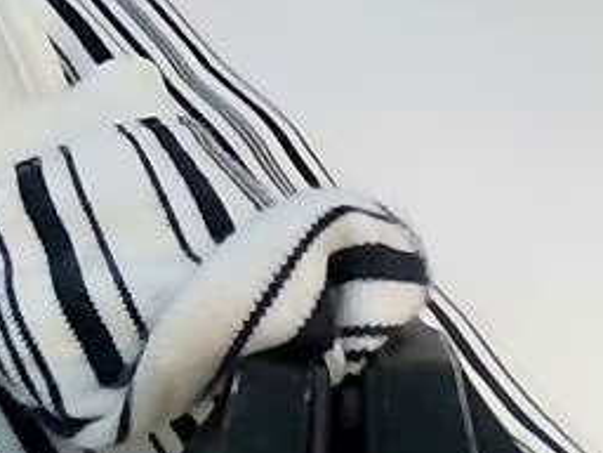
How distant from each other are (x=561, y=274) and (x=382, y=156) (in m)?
0.066

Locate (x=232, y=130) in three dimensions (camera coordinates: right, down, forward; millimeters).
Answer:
(-19, -27, 210)

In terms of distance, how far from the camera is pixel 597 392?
18.3cm

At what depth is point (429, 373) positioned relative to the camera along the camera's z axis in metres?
0.071

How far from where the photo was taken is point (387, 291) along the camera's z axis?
3.32 inches

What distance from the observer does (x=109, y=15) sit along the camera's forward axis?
0.229 meters

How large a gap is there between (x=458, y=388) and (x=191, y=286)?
3.1cm

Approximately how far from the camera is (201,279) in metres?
0.079

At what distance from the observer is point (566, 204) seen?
0.235m

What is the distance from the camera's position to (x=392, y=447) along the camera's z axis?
64 mm

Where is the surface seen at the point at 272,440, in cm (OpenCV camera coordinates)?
(-0.3, 2.0, 6.6)

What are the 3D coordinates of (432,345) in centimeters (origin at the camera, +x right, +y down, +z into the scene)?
(1.4, 1.3, 7.6)

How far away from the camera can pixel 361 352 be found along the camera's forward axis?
0.079m

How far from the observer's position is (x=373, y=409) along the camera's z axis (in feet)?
0.225
